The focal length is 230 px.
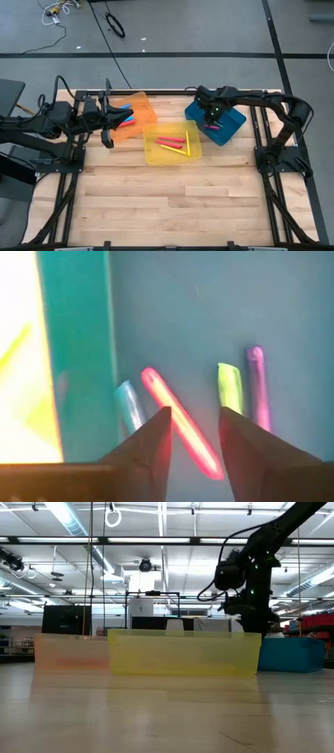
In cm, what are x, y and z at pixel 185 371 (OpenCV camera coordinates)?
(1.2, -0.3, 15.0)

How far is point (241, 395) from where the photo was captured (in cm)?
15.0

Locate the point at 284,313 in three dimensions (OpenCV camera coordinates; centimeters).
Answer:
(7.6, -4.1, 14.1)

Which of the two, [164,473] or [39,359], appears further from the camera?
[39,359]

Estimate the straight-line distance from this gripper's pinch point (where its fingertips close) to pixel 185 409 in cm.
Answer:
4.7

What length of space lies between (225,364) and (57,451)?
132 millimetres

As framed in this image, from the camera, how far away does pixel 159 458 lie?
6.7cm

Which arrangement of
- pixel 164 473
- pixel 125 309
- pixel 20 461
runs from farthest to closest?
pixel 20 461, pixel 125 309, pixel 164 473

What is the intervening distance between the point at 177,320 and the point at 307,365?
9.3 cm

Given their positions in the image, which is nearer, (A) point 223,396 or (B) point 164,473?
(B) point 164,473

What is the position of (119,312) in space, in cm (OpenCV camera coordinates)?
(-2.9, -4.0, 14.1)

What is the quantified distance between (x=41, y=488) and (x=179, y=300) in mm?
126

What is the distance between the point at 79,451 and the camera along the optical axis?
161 mm

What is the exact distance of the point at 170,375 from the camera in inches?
5.92

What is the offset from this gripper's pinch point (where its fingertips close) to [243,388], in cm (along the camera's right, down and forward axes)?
(3.7, -1.1, 4.1)

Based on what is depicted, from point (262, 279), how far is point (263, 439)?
11.0 centimetres

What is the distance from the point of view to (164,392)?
150 mm

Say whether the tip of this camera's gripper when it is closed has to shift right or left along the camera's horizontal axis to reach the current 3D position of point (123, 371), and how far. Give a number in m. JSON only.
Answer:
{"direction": "left", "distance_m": 0.044}

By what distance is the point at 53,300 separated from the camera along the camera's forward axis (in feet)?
0.455

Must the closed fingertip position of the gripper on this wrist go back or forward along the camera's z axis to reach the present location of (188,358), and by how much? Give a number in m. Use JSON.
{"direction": "forward", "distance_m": 0.039}

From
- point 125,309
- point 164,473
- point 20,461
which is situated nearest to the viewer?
point 164,473

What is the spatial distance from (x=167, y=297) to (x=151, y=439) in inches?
3.86

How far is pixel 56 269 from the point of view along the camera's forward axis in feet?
0.445

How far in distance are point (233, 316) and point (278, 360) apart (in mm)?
43

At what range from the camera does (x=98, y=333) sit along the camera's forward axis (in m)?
0.143

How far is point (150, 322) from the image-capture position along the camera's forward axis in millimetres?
143

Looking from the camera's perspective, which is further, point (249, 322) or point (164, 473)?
point (249, 322)
